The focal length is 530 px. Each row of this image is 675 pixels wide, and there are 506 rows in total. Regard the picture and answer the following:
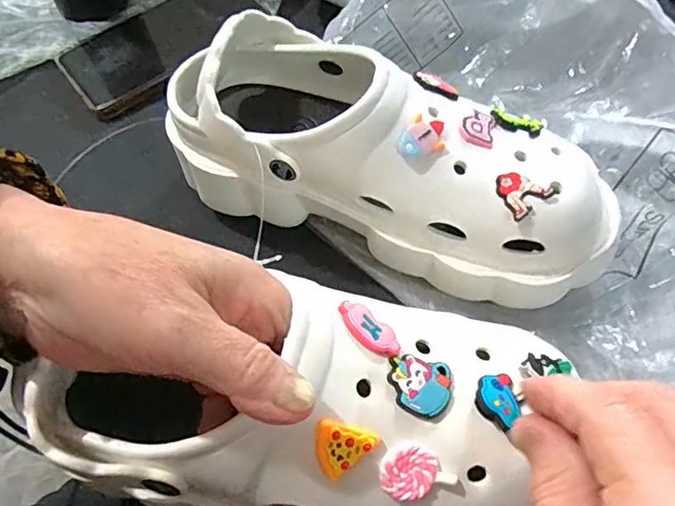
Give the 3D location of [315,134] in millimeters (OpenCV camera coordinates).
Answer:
(-11, -59, 263)

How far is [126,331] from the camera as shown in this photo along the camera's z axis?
0.165 metres

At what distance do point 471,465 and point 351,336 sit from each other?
0.225 feet

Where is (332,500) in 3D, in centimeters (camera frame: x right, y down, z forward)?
(-0.2, 9.6, 20.6)

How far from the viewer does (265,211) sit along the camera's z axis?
12.89 inches

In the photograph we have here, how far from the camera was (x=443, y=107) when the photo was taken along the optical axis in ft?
0.930

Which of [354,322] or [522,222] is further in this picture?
[522,222]

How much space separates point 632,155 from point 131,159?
34.6cm

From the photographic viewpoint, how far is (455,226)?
0.275 metres

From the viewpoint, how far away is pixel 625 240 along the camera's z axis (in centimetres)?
33.7

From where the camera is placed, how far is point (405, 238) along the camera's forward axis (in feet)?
0.954

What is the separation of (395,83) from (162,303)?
0.539 ft

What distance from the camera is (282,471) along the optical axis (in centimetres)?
20.1

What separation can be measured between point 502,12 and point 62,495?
0.563m

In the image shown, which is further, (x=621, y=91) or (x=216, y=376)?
(x=621, y=91)

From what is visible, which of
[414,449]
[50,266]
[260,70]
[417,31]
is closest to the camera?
[50,266]

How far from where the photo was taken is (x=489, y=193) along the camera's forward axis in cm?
26.6

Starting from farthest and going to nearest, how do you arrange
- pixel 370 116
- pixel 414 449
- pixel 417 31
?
pixel 417 31, pixel 370 116, pixel 414 449

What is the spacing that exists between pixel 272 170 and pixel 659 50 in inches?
12.44

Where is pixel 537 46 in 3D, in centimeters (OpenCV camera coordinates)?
(14.6, -15.1, 38.6)

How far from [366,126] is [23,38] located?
13.26 inches

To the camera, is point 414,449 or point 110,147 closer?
point 414,449

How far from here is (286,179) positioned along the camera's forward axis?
29.5 centimetres
